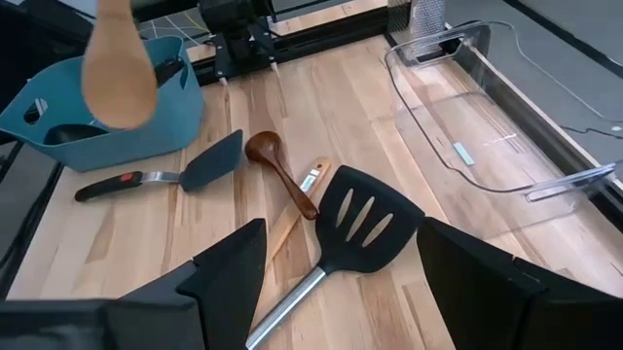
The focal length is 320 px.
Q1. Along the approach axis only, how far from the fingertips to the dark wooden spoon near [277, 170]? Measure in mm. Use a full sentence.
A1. The approach-axis offset between the TCP and the dark wooden spoon near [277, 170] is 324 mm.

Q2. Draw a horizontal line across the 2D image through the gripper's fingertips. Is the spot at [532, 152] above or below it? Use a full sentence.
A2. The spot at [532, 152] appears above the gripper's fingertips in the 2D image.

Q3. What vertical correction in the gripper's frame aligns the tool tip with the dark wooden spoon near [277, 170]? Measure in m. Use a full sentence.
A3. For the arm to point straight at the dark wooden spoon near [277, 170], its up/down shift in the tool frame is 0.096 m down.

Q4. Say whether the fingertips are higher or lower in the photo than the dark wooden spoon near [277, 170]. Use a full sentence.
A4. In the photo, the fingertips appear lower than the dark wooden spoon near [277, 170].

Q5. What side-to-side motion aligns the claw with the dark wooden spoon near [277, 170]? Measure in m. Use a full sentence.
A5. The left-right offset of the dark wooden spoon near [277, 170] with respect to the end effector is 0.067 m to the left.

